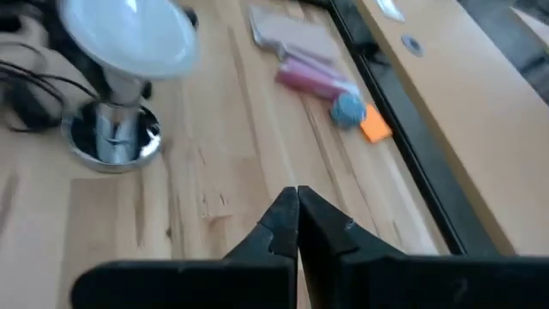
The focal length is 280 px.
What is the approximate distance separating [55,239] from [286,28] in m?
0.540

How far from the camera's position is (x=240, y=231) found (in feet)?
1.103

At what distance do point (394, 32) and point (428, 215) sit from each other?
48.9cm

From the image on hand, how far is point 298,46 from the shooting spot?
0.572 meters

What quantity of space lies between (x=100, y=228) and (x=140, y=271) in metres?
0.298

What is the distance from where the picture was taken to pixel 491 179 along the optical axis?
1.750 feet

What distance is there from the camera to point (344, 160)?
47.4 cm

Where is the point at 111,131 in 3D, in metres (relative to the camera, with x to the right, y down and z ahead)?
(-0.180, -0.026, 0.306)

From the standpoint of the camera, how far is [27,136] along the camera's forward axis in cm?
29.7

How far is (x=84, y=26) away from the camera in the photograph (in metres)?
0.194

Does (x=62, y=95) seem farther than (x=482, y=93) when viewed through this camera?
No

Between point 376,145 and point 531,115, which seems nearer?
point 376,145

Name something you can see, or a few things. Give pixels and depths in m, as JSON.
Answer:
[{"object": "round silvery socket", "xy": [116, 147], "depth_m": 0.313}]

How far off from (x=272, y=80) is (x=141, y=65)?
0.323m

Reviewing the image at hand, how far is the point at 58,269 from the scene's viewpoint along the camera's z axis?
248 mm

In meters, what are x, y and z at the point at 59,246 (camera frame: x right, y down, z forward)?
(-0.200, 0.086, 0.258)

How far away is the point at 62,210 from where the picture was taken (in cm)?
27.4

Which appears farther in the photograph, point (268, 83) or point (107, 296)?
point (268, 83)
